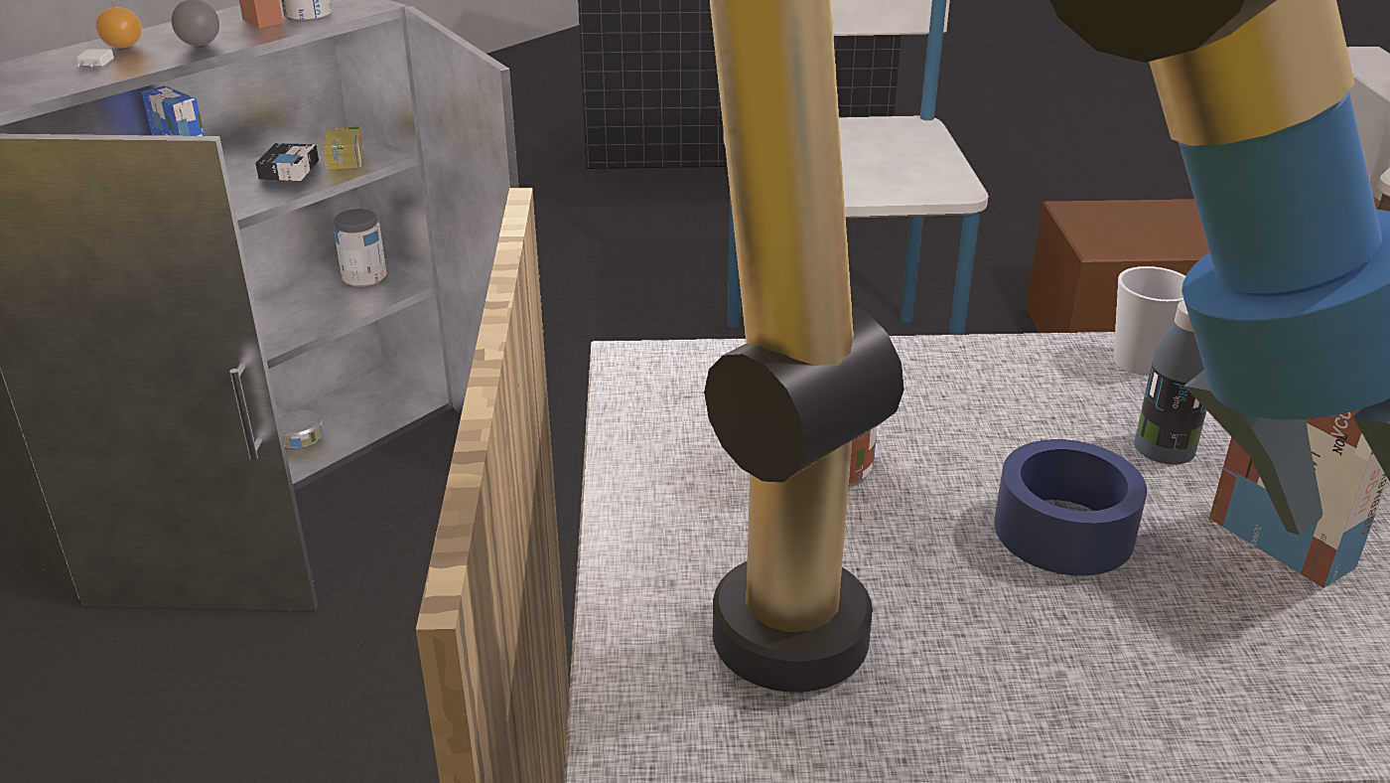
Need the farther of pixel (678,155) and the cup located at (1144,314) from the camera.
pixel (678,155)
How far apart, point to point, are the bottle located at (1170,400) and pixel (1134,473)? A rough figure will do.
about 10 cm
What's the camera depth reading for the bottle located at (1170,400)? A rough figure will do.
about 100 cm
